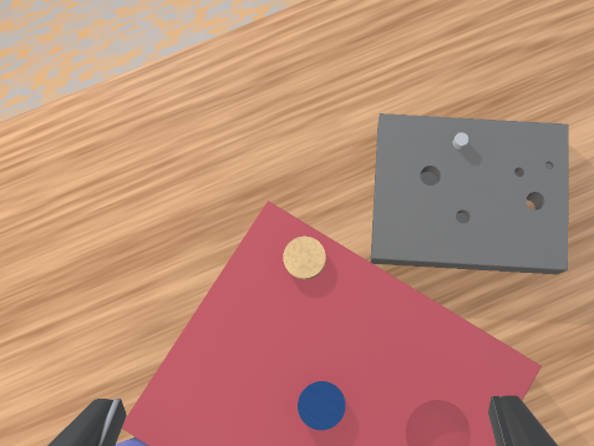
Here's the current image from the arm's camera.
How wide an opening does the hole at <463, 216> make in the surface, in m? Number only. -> 0.01
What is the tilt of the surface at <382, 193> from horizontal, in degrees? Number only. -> 1
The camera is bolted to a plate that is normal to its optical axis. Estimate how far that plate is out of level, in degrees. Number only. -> 15
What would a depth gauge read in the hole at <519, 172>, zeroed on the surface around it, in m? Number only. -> 0.01
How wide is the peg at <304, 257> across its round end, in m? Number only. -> 0.03
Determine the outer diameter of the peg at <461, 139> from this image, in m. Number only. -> 0.01
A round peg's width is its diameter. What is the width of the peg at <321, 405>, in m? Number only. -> 0.03
